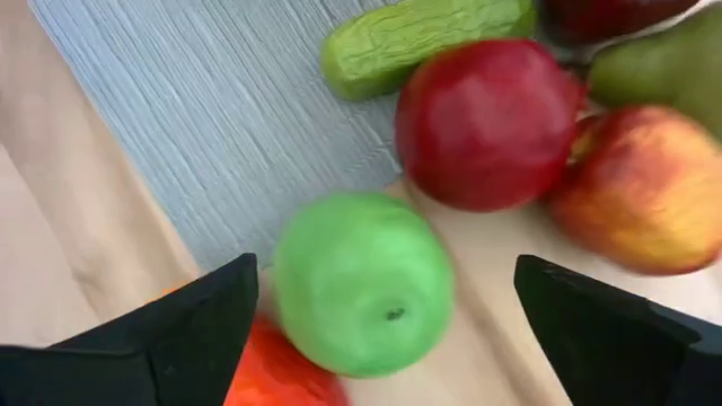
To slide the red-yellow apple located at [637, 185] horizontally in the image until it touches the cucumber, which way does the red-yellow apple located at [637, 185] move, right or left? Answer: left
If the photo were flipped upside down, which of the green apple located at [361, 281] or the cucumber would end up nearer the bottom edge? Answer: the cucumber
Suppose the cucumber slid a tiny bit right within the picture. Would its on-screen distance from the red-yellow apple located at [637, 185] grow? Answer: no
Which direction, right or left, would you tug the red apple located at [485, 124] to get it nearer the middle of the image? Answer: left
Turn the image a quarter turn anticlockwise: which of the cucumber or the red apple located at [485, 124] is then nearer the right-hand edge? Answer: the red apple
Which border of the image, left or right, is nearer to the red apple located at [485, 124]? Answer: right
